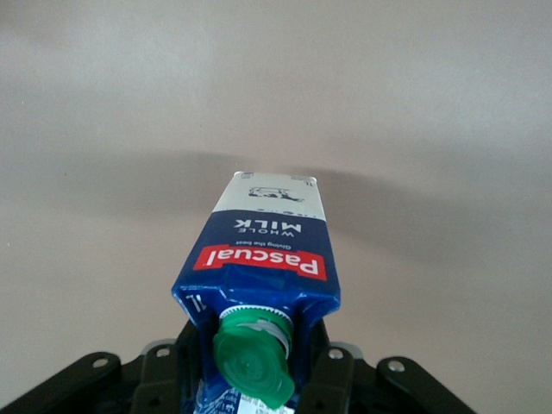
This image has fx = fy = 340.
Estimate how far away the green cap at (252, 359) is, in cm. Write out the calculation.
Actual size ≈ 3.2 cm
Endpoints: (250, 308), (255, 397)
Size in pixels = √((255 − 250)² + (397 − 308)²) = 89 px
Distance from the camera = focal length × actual size / size in pixels = 340 × 3.2 / 89 = 12.2 cm
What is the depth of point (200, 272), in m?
0.131
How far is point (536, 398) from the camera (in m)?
0.559
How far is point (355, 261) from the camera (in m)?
0.489
